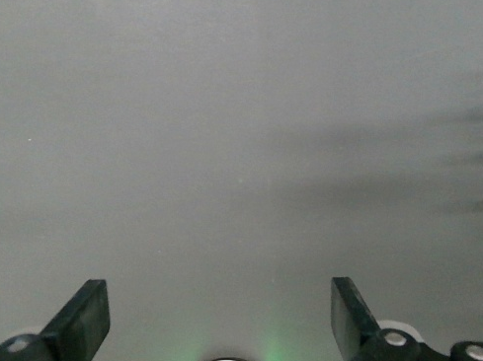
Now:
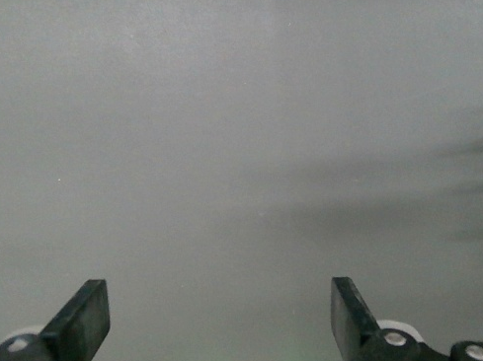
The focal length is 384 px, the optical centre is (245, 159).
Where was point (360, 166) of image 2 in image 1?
[345, 132]
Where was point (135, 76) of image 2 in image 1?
[106, 30]
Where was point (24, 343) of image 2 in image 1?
on the gripper
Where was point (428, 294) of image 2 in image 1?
[411, 267]
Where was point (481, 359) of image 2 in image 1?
on the gripper
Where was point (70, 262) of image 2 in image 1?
[44, 226]
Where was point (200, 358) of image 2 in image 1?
[177, 323]
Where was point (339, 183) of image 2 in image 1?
[323, 151]
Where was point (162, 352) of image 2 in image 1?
[140, 317]
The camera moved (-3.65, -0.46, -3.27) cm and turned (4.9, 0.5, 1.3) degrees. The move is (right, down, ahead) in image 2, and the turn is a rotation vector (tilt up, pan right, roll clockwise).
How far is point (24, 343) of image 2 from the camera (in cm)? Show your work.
Same point in image 1: it moves with the camera, so can't triangulate
Depth ≈ 10.6 cm
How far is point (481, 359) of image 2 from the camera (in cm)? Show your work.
Same point in image 1: it moves with the camera, so can't triangulate
Depth ≈ 9.4 cm
